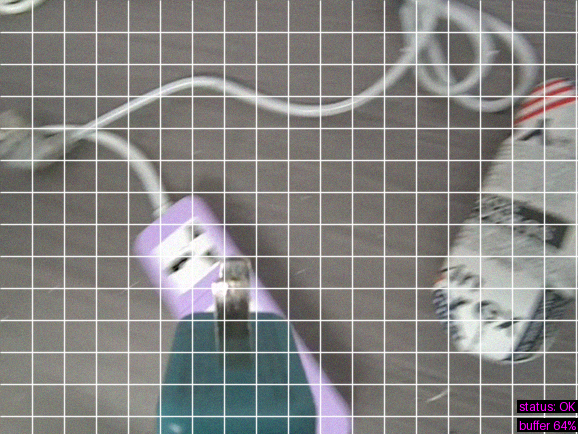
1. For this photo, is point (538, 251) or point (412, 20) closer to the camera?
point (538, 251)
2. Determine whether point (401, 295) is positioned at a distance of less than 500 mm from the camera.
yes
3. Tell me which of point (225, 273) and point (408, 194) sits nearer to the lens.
point (225, 273)
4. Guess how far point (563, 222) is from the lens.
roughly 238 mm
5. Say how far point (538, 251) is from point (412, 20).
roughly 165 mm
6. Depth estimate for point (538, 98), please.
roughly 268 mm
